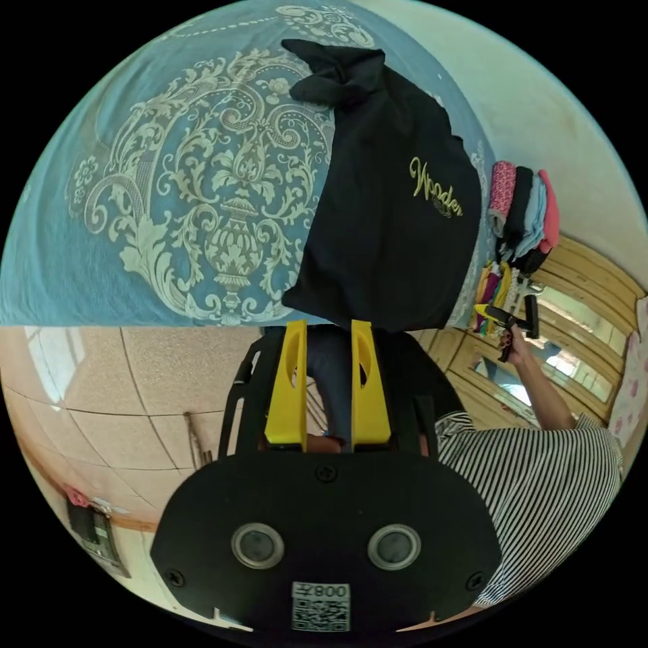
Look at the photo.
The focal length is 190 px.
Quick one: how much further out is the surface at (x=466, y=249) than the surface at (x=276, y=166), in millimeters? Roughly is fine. 334
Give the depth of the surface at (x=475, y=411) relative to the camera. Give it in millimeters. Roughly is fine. 1272
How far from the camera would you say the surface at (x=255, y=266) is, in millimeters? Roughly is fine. 218
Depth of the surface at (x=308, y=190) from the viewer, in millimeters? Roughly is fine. 211
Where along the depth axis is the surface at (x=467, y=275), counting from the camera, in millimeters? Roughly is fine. 619
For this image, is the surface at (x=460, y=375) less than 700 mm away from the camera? no
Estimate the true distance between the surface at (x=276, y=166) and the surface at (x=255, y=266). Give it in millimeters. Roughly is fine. 132
